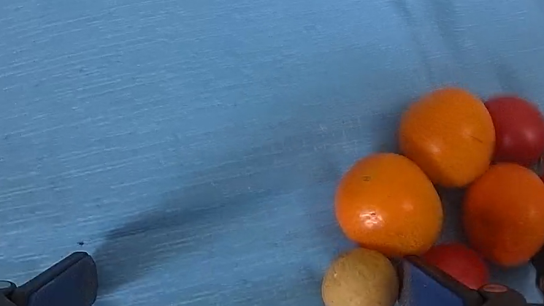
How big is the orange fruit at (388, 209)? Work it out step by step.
True size ≈ 3.1 cm
Edges: (374, 249), (407, 158)
Size in pixels = √((407 − 374)² + (249 − 158)²) = 97 px
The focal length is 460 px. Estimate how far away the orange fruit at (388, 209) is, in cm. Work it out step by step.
Depth = focal length × true size ÷ size in pixels = 460 × 3.1 ÷ 97 = 14.7 cm
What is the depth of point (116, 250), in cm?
14.8
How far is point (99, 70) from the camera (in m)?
0.17
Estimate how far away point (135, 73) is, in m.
0.17
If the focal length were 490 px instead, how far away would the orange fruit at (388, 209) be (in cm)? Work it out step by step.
Depth = focal length × true size ÷ size in pixels = 490 × 3.1 ÷ 97 = 15.7 cm
